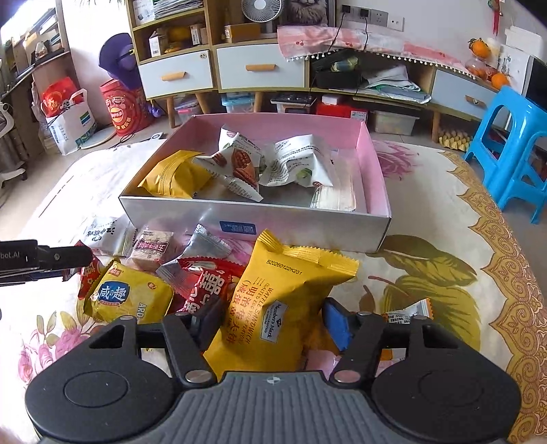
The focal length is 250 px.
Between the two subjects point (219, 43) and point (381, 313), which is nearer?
point (381, 313)

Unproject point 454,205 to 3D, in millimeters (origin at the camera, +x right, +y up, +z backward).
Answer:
(219, 44, -252)

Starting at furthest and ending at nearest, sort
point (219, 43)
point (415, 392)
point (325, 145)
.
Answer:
point (219, 43), point (325, 145), point (415, 392)

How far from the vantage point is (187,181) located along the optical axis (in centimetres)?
22.8

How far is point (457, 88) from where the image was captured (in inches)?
28.26

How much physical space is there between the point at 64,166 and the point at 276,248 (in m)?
1.660

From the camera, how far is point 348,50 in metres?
0.736

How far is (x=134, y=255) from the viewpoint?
0.204 m

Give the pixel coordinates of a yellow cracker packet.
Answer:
[130, 297]

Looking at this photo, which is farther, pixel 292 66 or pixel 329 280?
pixel 292 66

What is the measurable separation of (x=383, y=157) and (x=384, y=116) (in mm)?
832

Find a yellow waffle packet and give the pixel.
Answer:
[284,307]

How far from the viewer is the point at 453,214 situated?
9.49 inches

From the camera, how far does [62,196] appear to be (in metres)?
0.313

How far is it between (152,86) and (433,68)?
1.219m

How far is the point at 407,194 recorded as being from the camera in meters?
0.263

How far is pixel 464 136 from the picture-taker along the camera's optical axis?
968mm

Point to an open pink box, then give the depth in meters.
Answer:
[371,171], 0.246 meters

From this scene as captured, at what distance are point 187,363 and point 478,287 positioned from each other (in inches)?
9.68

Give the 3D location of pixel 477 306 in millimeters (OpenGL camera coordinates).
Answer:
(180, -58, -168)
